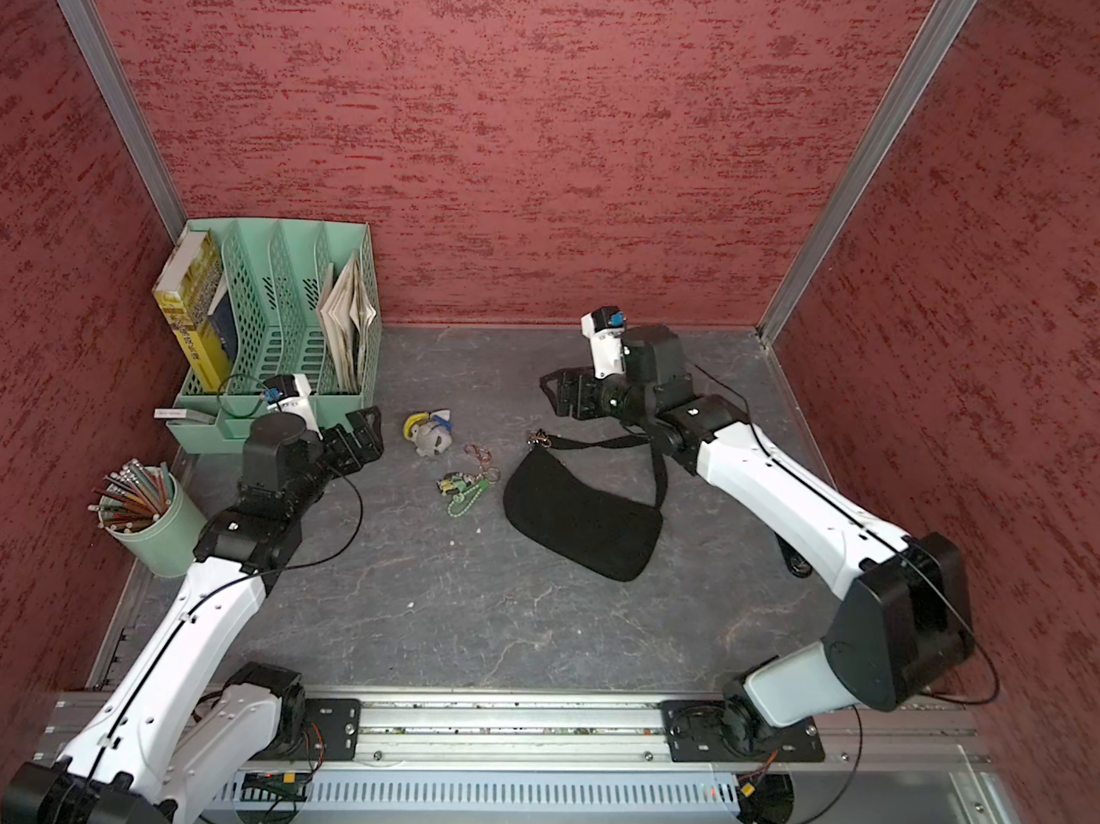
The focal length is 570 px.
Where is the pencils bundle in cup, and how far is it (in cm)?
(132, 496), 82.7 cm
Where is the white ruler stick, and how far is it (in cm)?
(159, 413), 86.9 cm
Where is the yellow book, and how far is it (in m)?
(187, 286), 0.933 m
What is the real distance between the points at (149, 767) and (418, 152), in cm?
87.1
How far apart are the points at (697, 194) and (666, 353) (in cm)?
53.4
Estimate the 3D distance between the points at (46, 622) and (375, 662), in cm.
43.9
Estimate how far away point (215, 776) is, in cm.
53.1
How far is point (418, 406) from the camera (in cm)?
110.4
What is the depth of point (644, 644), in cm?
83.1
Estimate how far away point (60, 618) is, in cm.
77.7
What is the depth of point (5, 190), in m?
0.680
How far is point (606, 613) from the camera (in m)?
0.860
